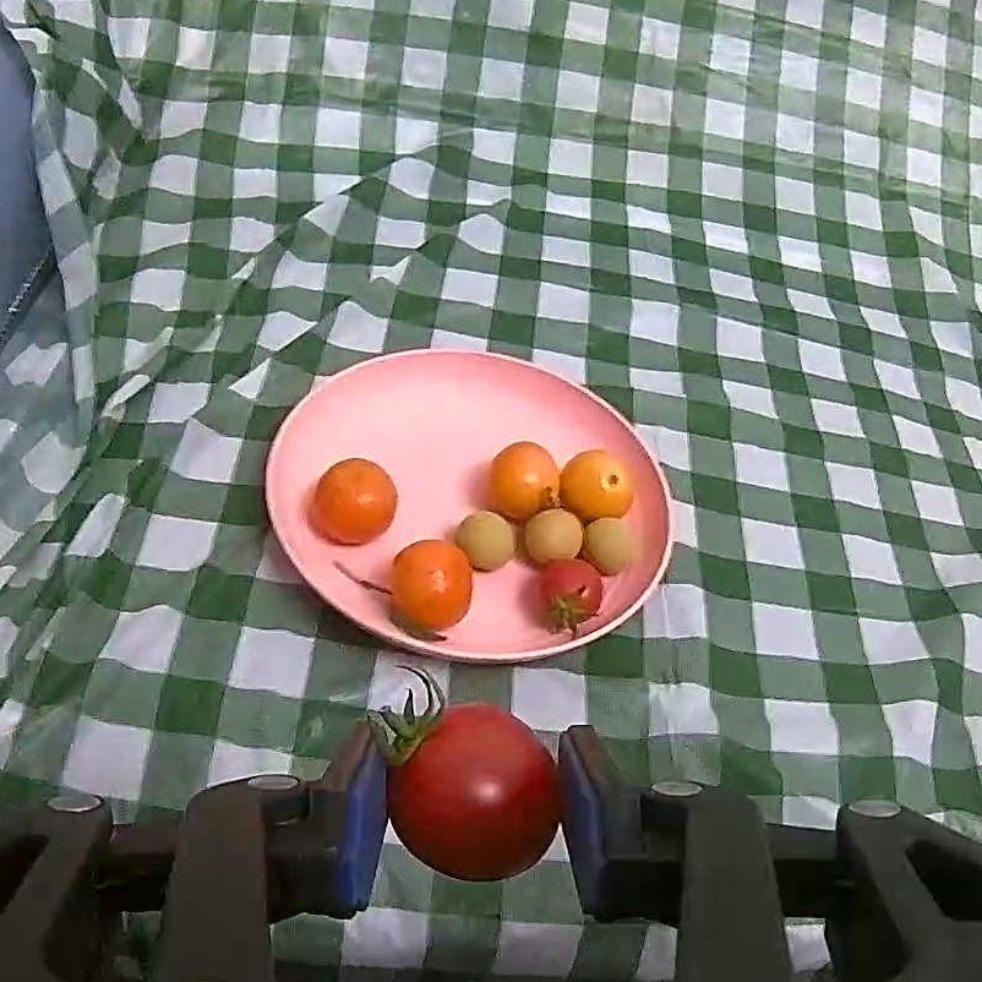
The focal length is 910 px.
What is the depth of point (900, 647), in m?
0.429
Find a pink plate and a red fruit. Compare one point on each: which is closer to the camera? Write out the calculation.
Pink plate: at (430, 416), depth ≈ 48.1 cm
Red fruit: at (472, 786), depth ≈ 13.4 cm
Depths: 13.4 < 48.1
Closer to the camera: red fruit
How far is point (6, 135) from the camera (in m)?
0.415
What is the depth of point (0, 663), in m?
0.337
